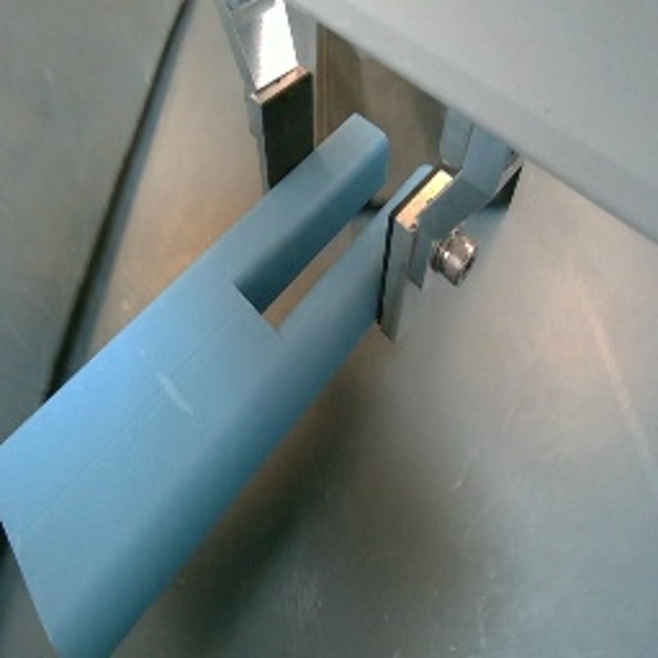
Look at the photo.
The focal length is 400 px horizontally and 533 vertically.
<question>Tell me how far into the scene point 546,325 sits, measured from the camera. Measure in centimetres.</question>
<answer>Approx. 18.9 centimetres.</answer>
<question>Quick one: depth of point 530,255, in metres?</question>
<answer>Approx. 0.208 metres.</answer>
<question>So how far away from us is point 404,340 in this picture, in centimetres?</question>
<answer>Approx. 18.8 centimetres.</answer>
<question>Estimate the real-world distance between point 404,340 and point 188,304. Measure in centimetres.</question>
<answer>Approx. 10.0 centimetres.</answer>
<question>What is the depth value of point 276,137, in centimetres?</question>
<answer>Approx. 15.1 centimetres.</answer>
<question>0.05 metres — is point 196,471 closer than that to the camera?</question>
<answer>No.</answer>
